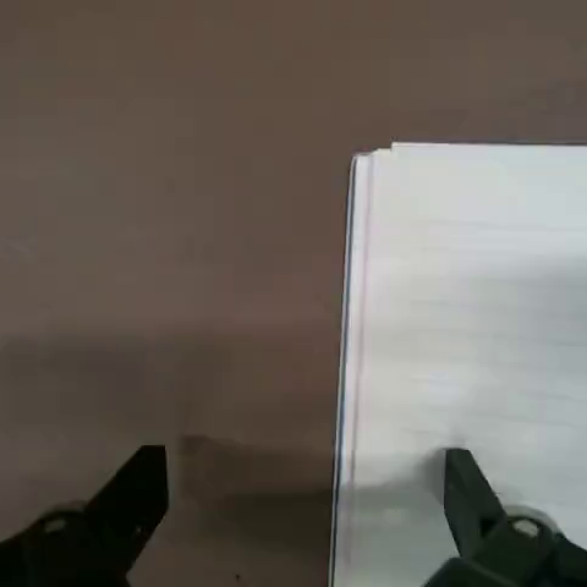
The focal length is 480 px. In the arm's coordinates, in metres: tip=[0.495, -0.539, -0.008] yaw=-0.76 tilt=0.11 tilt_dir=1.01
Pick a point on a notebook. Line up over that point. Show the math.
Notebook: at (533, 287)
Spot straight below the gripper: (308, 454)
Error right in the image ≈ 0.069 m
Error up in the image ≈ 0.054 m
Image right, in the arm's axes = (cos(yaw), sin(yaw)) = (cos(-0.76), sin(-0.76)) = (0.725, -0.689)
Image up, in the arm's axes = (-sin(yaw), cos(yaw)) = (0.689, 0.725)
Move = error right × image right + error up × image up = 0.069 × (0.725, -0.689) + 0.054 × (0.689, 0.725) = (0.087, -0.008) m
New position = tip + move = (0.495, -0.539) + (0.087, -0.008) = (0.582, -0.547) m
Length of the move = √(0.087² + (-0.008)²) = 0.087 m
Already lined up (within 0.02 m)? 0.087 ≥ 0.02, so no
